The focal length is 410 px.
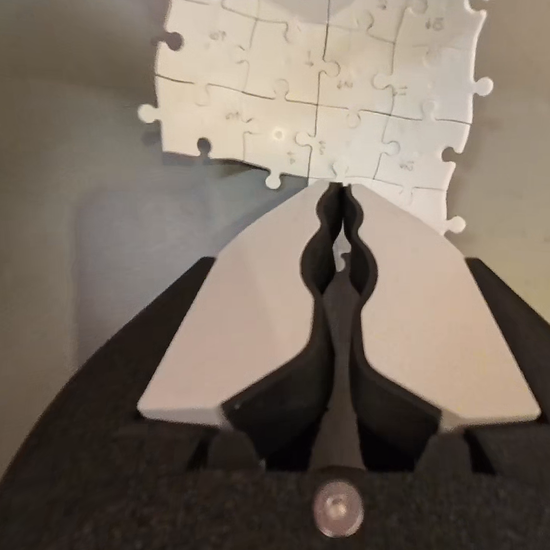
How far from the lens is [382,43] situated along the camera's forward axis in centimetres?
12.4

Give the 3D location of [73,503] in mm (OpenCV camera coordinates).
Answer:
(-24, 28, 62)

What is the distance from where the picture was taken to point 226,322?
3.24 inches

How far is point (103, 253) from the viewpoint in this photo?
168mm

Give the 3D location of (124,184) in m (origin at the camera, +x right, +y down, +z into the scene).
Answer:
(-0.056, -0.037, 0.168)

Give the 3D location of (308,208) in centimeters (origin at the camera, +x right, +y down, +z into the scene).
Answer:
(1.0, -1.9, 10.9)

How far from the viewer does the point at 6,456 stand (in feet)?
0.562

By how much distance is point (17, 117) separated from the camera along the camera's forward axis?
176mm

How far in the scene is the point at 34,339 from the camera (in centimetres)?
17.1

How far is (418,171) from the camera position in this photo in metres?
0.137

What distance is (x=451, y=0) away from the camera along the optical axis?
0.110 metres

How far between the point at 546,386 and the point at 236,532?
5.1 centimetres

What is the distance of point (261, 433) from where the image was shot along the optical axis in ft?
0.239
